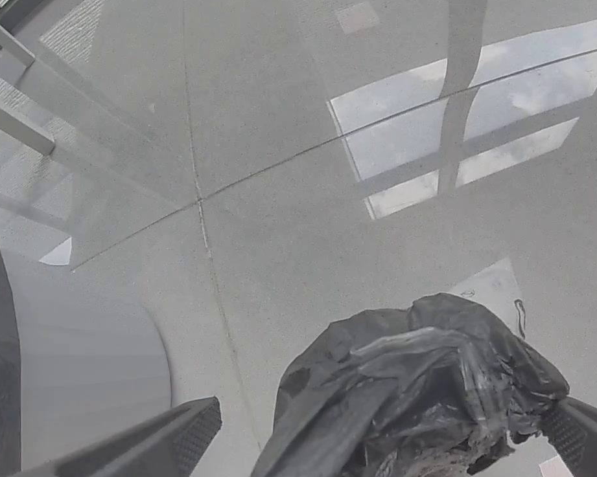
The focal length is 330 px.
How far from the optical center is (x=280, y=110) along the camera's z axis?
0.995 feet

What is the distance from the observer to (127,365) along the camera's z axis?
236mm

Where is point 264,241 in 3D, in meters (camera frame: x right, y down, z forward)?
(-0.027, 0.002, 0.268)

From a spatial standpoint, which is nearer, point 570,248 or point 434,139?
point 570,248

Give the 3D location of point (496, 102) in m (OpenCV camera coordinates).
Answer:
(0.158, -0.114, 0.230)

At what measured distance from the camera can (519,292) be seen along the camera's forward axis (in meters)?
0.188

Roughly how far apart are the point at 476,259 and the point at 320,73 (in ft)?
0.730

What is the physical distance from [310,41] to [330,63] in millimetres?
46

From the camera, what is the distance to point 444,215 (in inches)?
8.73

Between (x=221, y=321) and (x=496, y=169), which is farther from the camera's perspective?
(x=221, y=321)

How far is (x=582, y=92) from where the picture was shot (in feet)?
0.668

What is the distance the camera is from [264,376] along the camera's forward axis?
23.4 centimetres

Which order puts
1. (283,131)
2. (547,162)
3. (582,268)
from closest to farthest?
1. (582,268)
2. (547,162)
3. (283,131)

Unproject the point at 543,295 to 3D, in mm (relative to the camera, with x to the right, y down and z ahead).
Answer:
(159, 39, 180)

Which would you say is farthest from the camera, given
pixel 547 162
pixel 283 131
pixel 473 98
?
pixel 283 131

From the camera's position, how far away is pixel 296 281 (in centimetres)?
24.9

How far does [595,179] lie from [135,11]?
679 mm

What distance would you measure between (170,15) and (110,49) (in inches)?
4.61

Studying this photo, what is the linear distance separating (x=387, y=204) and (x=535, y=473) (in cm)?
22.1

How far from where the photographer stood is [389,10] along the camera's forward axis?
30.0cm

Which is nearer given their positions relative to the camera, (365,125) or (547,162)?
(547,162)

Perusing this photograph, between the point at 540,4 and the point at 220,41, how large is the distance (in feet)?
1.193

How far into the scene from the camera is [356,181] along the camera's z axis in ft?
0.834
